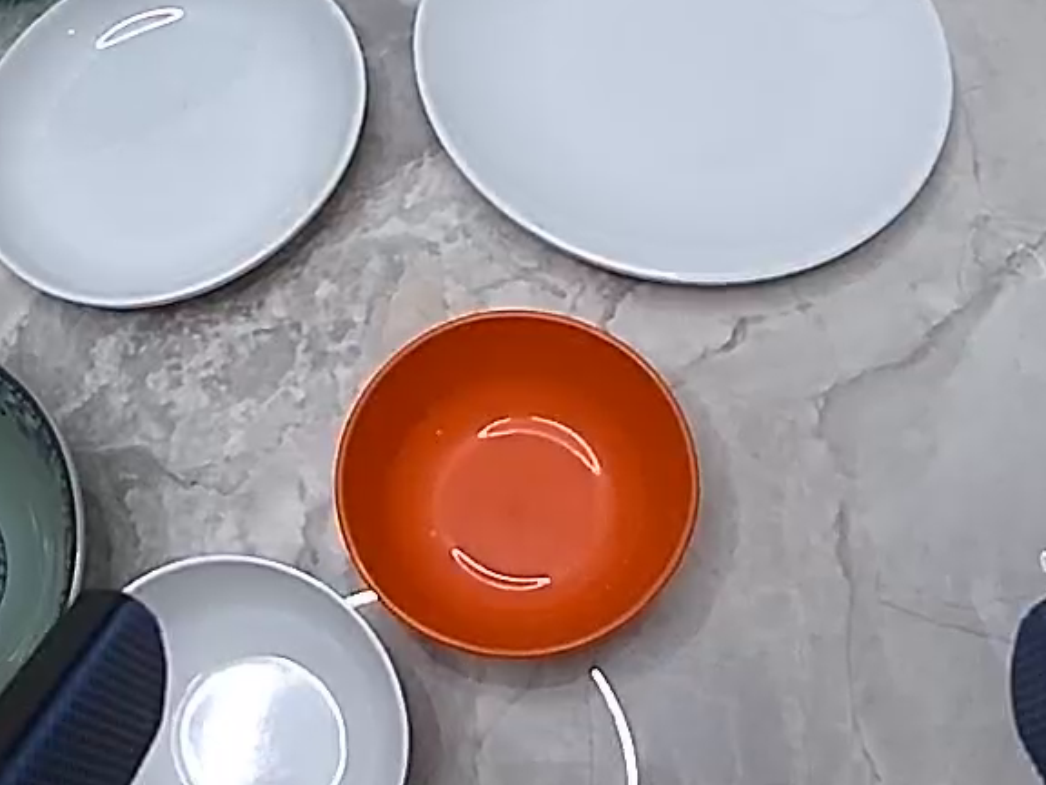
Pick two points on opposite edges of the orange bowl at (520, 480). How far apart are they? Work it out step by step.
Actual size ≈ 11.7 cm
Opposite edges: (390, 611), (642, 359)
Apparent size = √((642 − 390)² + (611 − 359)²) = 356 px
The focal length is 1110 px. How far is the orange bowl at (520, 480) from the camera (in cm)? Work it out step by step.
Depth = focal length × actual size / apparent size = 1110 × 11.7 / 356 = 36.5 cm
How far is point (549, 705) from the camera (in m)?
0.355
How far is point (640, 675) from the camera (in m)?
0.360
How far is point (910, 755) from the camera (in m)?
0.347
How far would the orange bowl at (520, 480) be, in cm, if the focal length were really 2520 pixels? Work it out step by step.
Depth = focal length × actual size / apparent size = 2520 × 11.7 / 356 = 82.8 cm
